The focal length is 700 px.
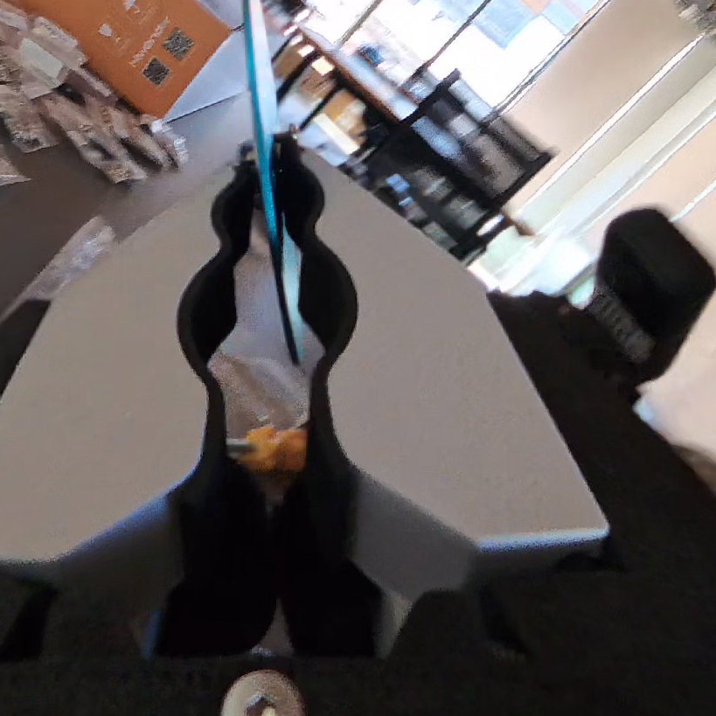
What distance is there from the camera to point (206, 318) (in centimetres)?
9.8

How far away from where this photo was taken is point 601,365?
0.35 m

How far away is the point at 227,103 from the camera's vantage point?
672 millimetres

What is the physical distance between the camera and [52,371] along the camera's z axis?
3.20 inches

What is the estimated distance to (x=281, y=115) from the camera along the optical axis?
4632mm
